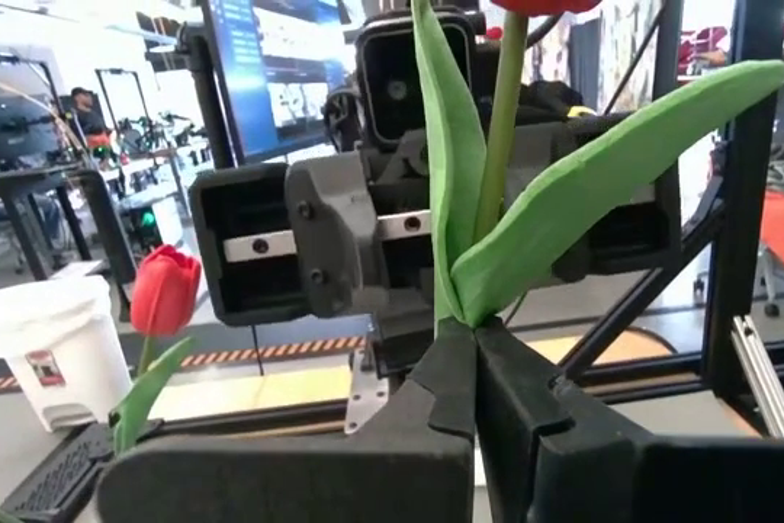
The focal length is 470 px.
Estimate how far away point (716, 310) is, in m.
0.513
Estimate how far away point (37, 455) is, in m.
1.903
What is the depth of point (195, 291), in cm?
23.8
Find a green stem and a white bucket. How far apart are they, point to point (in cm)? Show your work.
Green stem: pixel (501, 140), depth ≈ 9.7 cm
White bucket: pixel (42, 320), depth ≈ 179.4 cm
Gap across the image ≈ 151.3 cm
Depth gap = 179.4 - 9.7 = 169.7 cm
Total distance = √(gap across the image² + depth gap²) = √(151.3² + 169.7²) = 227.4 cm
